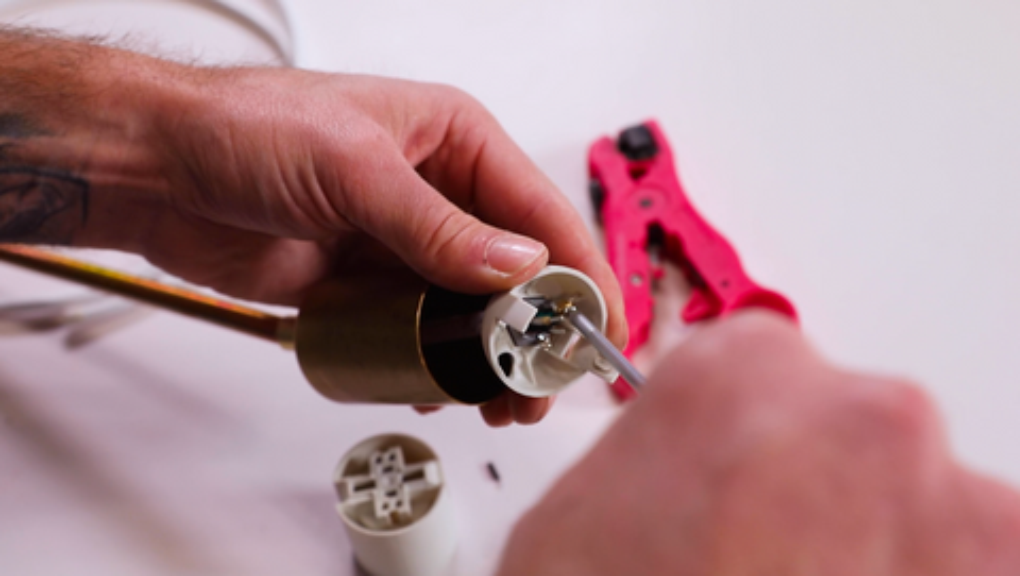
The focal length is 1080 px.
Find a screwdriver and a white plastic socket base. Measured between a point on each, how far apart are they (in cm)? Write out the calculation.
Screwdriver: at (604, 347), depth ≈ 26.3 cm
White plastic socket base: at (559, 343), depth ≈ 29.6 cm
Difference in the image plane ≈ 0.9 cm
Depth difference = 29.6 - 26.3 = 3.3 cm
Total distance = sqrt(difference in the image plane^2 + depth difference^2) = sqrt(0.9^2 + 3.3^2) = 3.4 cm
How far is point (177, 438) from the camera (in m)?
0.407
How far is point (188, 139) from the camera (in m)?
0.353
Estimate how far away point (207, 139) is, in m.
0.349
